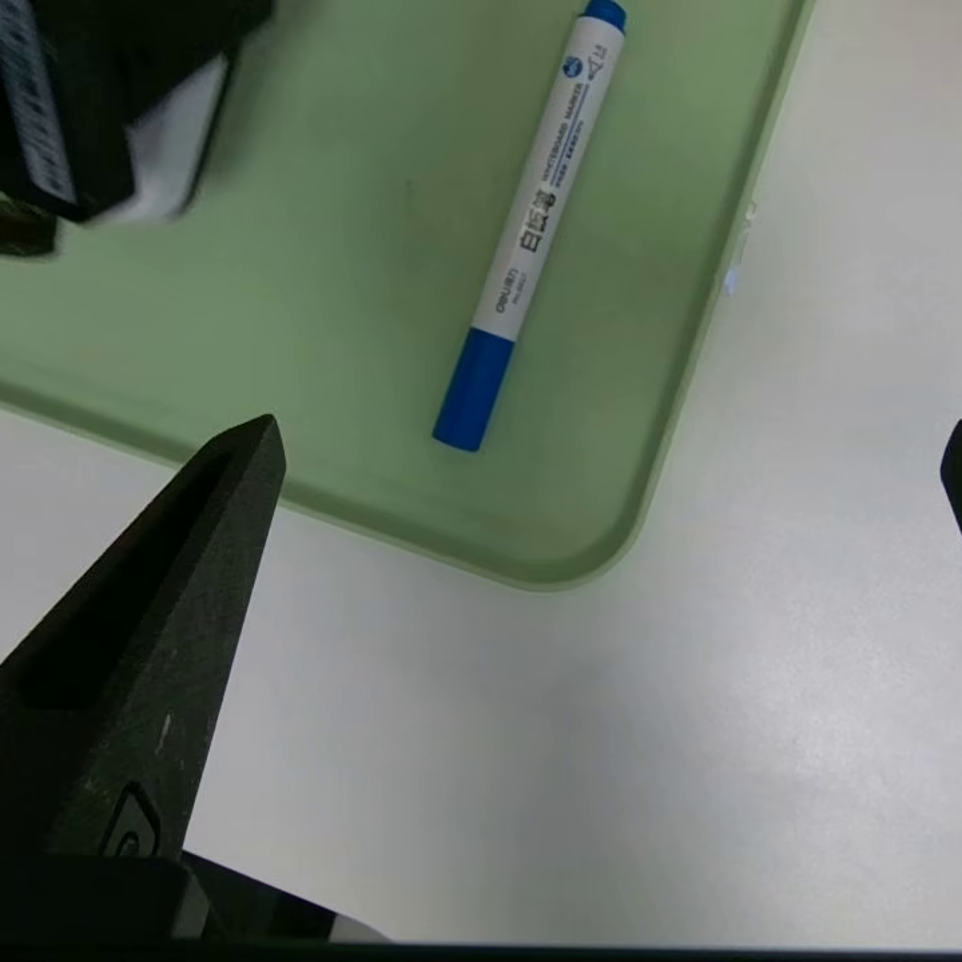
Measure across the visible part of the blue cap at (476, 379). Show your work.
Real size ≈ 3.8 cm
Opposite edges: (454, 447), (492, 334)
Size in the image = √((492 − 454)² + (447 − 334)²) = 119 px
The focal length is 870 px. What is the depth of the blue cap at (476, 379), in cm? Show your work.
Depth = focal length × real size / size in the image = 870 × 3.8 / 119 = 27.8 cm
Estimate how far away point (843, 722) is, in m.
0.284
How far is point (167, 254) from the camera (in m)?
0.305
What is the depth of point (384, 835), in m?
0.311
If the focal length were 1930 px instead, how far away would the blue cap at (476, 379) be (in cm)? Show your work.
Depth = focal length × real size / size in the image = 1930 × 3.8 / 119 = 61.6 cm
